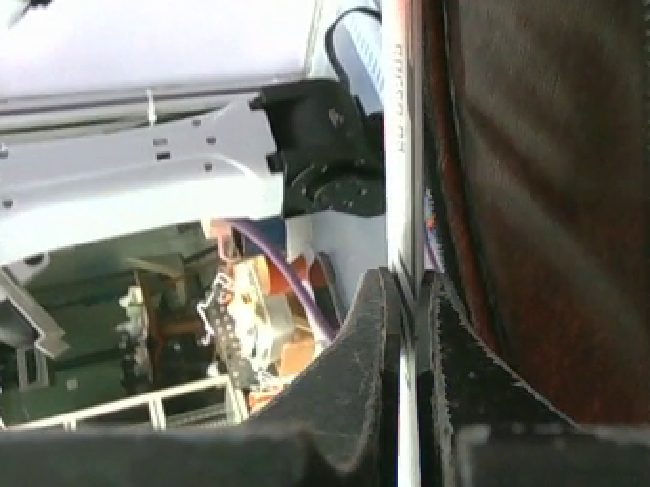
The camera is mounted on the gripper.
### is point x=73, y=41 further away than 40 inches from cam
No

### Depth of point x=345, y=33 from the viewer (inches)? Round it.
~29 inches

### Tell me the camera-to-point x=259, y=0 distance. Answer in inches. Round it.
~31 inches

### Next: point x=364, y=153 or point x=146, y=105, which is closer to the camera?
Point x=364, y=153

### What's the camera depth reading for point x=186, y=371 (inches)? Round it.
~200 inches

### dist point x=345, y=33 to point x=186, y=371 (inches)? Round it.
~179 inches

